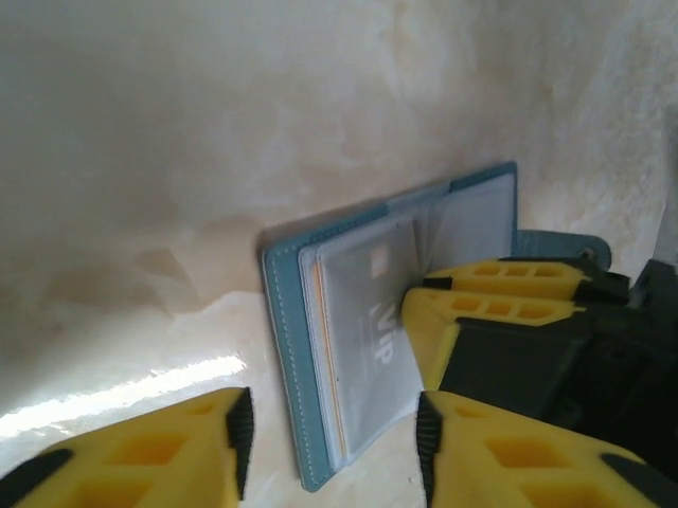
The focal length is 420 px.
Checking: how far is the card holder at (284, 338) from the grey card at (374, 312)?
Estimated: 0.041 meters.

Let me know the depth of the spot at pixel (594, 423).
Estimated at 0.128 meters.

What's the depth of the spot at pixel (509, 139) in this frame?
Somewhere near 0.220 meters.

